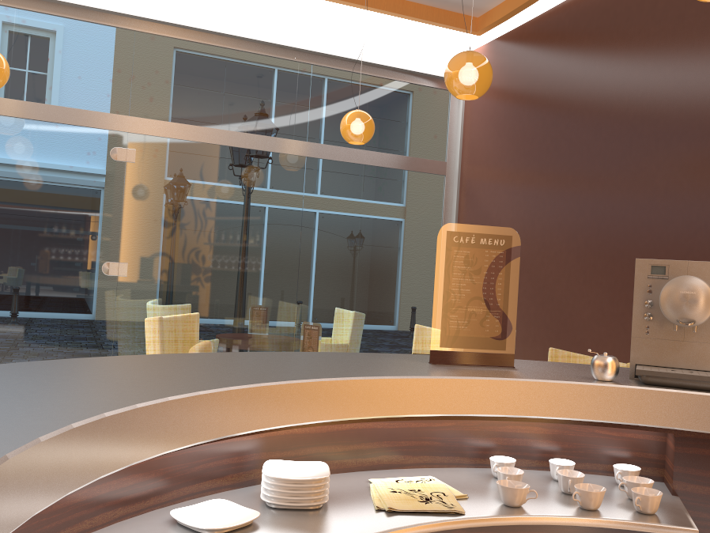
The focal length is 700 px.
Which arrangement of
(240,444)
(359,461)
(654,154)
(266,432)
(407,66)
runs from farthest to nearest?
(407,66) > (654,154) > (359,461) > (240,444) > (266,432)

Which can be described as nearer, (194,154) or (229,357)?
(229,357)

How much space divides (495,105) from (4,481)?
6513mm

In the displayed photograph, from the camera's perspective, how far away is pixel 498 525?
1.56m

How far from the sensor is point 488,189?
6824 millimetres

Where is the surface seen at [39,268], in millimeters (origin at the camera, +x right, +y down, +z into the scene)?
(-2641, 17, 5917)

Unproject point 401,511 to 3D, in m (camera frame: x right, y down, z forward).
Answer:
(0.10, 0.54, 1.54)

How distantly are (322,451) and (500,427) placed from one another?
530 millimetres

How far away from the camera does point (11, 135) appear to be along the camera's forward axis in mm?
5835

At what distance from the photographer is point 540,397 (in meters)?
1.81

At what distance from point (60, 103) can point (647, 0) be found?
470 centimetres

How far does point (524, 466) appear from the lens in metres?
1.99

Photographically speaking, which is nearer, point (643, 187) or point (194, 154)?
point (643, 187)

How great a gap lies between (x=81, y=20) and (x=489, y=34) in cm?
381

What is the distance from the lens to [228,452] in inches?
64.3

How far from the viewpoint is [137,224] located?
20.4ft

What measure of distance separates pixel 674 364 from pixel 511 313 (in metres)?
0.47

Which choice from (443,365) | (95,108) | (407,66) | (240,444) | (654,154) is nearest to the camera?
(240,444)

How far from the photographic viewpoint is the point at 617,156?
16.8 feet

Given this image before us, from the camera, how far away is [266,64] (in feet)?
21.8

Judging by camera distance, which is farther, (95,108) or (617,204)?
(95,108)

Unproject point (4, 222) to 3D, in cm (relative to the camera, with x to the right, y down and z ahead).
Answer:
(-288, -36, 582)

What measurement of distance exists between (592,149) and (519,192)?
102cm
